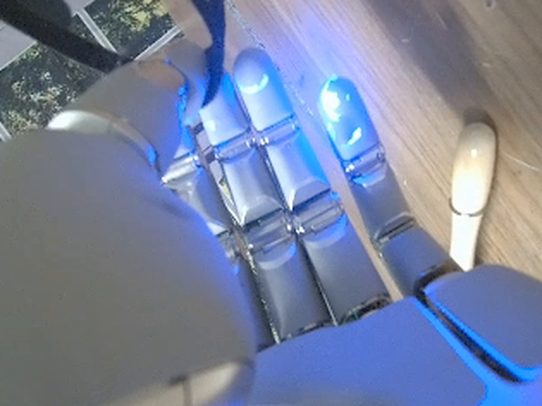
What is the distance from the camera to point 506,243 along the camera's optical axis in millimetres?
196

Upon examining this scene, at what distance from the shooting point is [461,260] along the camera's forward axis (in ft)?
0.67

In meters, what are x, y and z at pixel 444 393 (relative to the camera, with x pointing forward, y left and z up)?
(0.061, -0.029, -0.029)

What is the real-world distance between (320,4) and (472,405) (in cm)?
21.6

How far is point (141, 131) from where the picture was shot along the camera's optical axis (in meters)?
0.09

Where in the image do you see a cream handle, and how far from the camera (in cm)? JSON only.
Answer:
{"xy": [470, 191], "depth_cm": 17.3}

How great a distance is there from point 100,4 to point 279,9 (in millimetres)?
490

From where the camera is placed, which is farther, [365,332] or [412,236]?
[412,236]

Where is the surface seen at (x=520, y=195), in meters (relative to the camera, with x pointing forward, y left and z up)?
(0.169, -0.114, 0.003)

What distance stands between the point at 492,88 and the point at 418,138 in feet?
0.22

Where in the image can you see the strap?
[50,0]

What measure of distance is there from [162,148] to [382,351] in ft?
0.20

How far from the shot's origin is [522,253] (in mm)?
189

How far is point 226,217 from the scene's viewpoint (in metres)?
0.13

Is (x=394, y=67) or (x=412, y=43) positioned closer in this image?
(x=412, y=43)

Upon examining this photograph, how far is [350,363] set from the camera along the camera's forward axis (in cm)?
7.1

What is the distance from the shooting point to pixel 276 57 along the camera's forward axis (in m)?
0.34

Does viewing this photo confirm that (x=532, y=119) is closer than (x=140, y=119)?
No

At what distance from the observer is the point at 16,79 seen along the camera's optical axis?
24.87 inches
